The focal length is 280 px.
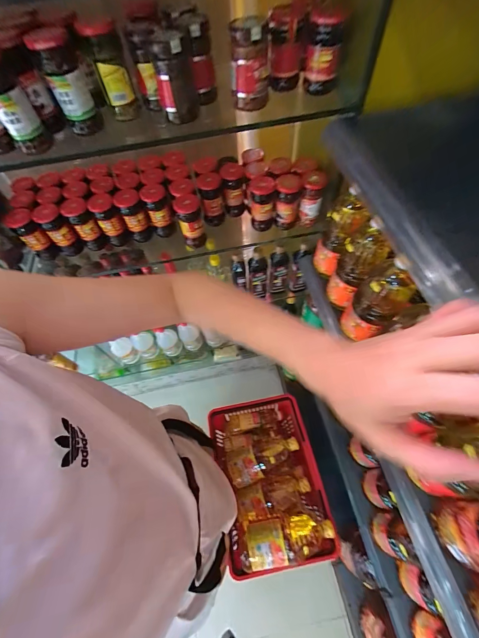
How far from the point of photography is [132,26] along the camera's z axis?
0.494 m

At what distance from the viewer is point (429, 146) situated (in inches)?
26.16

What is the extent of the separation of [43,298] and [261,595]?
166.7 cm

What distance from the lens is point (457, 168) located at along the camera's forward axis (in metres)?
0.682

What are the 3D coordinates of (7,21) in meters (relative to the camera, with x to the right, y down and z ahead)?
(-0.402, -0.516, 0.485)

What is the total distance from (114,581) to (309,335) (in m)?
0.279

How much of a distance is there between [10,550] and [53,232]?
760 millimetres

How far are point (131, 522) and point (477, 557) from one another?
0.519 meters

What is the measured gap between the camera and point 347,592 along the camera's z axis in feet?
3.680

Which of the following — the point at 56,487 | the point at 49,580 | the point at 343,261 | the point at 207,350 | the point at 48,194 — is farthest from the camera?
the point at 207,350

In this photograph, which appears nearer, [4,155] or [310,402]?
[4,155]

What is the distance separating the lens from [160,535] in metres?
0.313

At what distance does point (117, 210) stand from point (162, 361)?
0.907 m

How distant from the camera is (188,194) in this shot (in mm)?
724

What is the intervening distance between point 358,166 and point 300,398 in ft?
3.664

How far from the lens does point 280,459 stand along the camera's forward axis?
0.954 m

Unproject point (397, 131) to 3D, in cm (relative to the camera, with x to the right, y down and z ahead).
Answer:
(35.0, -41.6, 62.2)

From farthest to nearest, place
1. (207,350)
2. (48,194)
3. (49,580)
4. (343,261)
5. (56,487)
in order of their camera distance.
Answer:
(207,350), (48,194), (343,261), (56,487), (49,580)

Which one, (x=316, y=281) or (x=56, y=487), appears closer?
(x=56, y=487)

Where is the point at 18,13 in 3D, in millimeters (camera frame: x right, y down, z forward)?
(-369, -510, 467)

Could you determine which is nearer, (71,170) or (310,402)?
(71,170)

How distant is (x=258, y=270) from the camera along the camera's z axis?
947mm

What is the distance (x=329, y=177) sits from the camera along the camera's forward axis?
29.00 inches
